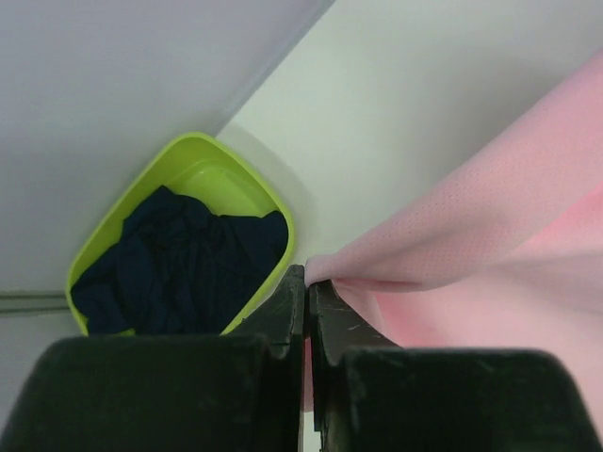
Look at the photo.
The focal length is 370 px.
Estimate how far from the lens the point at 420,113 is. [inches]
21.0 inches

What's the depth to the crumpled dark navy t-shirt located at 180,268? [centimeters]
59.3 centimeters

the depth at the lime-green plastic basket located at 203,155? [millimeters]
599 millimeters

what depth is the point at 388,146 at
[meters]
0.540 meters

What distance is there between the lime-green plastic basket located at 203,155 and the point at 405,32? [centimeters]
37.2 centimeters

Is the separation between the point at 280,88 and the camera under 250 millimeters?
No

